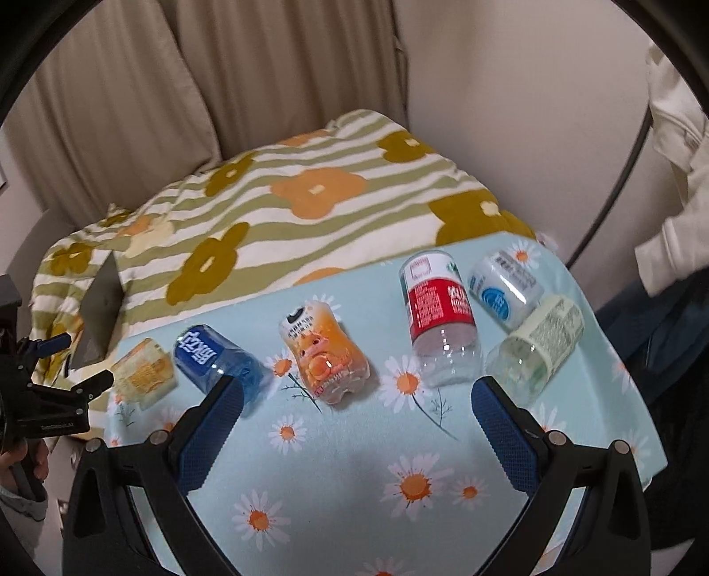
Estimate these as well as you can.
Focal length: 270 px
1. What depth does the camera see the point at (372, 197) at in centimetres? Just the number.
73.5
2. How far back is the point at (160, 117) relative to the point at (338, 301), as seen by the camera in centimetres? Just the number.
47.0
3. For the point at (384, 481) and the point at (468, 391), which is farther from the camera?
point at (468, 391)
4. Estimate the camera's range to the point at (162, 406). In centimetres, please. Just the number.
26.7
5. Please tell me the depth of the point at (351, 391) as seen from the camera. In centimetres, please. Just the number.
26.1
